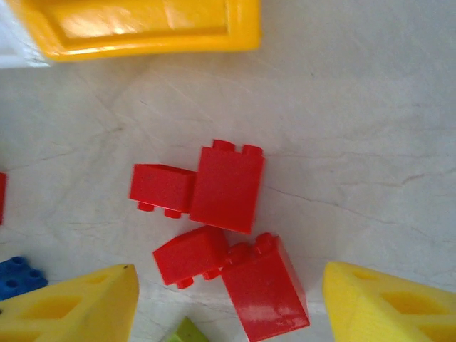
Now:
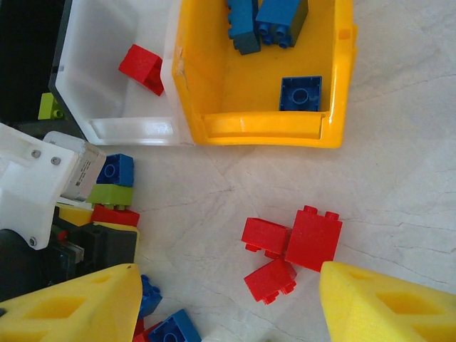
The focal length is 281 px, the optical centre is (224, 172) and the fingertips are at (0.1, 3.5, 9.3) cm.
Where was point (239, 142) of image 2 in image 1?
[115, 51]
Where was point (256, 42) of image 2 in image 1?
out of view
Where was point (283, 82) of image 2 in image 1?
out of view
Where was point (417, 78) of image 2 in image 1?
out of view
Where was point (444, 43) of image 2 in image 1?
out of view
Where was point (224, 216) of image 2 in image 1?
[115, 166]
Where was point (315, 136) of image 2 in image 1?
[220, 30]
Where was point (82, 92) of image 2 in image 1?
out of view
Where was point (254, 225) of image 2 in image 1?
[144, 174]
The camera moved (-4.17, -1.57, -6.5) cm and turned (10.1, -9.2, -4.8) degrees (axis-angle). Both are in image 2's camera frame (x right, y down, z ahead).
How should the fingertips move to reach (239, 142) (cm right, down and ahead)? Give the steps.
In image 1: (115, 51)
Lens distortion: small
Corrected for the turn = (115, 51) rotated by (-10.1, 9.2, 4.8) degrees = (176, 104)
Shift in x = 176 - 239 = -63 px
Pixels from centre = 176 - 224 = -48 px
Depth = (focal length × move right - pixels from centre × move ahead) / shift = (281 × (-4.17) - (-48) × (-6.5)) / (-63) = (-1171.77 - 312) / (-63) = -1483.77 / (-63) = 23.6 cm
Right of the camera = (x - centre x) × depth / focal length = (239 - 224) × 23.6 / 281 = 1.3 cm
Down from the camera = (y - centre y) × depth / focal length = (142 - 172) × 23.6 / 281 = -2.5 cm
From the fingertips = (right, down, depth) - fingertips = (1.3, -2.5, 23.6) - (0.1, 3.5, 9.3) = (1.2, -6.0, 14.3) cm
Is that point where the fingertips would close? no
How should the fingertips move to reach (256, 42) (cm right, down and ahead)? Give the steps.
In image 1: out of view, so can't triangulate
Depth ≈ 25.2 cm
Right of the camera = (x - centre x) × depth / focal length = (256 - 224) × 25.2 / 281 = 2.9 cm
Down from the camera = (y - centre y) × depth / focal length = (42 - 172) × 25.2 / 281 = -11.7 cm
From the fingertips = (right, down, depth) - fingertips = (2.9, -11.7, 25.2) - (0.1, 3.5, 9.3) = (2.8, -15.2, 15.9) cm
Is that point where the fingertips would close? no
